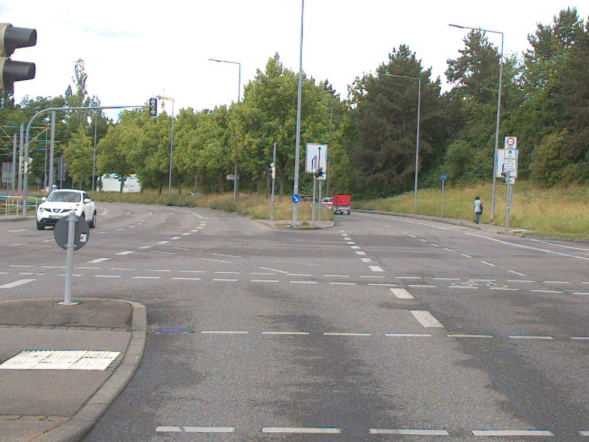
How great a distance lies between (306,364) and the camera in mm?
8388

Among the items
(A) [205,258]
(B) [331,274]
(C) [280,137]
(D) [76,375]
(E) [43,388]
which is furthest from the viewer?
(C) [280,137]

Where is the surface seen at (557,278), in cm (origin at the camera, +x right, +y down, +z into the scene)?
(517, 108, 1791)

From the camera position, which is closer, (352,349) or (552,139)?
(352,349)

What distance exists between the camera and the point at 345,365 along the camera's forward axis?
27.4 ft

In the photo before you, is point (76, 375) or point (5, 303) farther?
point (5, 303)

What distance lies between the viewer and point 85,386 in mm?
7163

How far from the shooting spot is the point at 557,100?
7184 cm

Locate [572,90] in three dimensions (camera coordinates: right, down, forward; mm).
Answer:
(21354, -9552, 69558)

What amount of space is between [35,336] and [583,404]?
543cm

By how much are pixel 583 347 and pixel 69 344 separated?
17.0 ft

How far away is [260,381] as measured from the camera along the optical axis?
760cm

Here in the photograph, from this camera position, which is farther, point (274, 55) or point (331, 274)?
point (274, 55)

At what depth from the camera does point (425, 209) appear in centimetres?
7549

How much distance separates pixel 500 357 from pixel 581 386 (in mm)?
1269

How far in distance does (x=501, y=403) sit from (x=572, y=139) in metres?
65.7

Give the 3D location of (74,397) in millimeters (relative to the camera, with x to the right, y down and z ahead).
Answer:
(-1588, 1214, 6800)

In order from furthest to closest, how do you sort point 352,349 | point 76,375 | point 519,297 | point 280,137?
1. point 280,137
2. point 519,297
3. point 352,349
4. point 76,375

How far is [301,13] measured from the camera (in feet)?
139

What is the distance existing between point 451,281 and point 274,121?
4599 cm

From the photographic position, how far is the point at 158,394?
23.5ft

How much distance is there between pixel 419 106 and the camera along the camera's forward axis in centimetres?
7904

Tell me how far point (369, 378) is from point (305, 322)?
337 cm
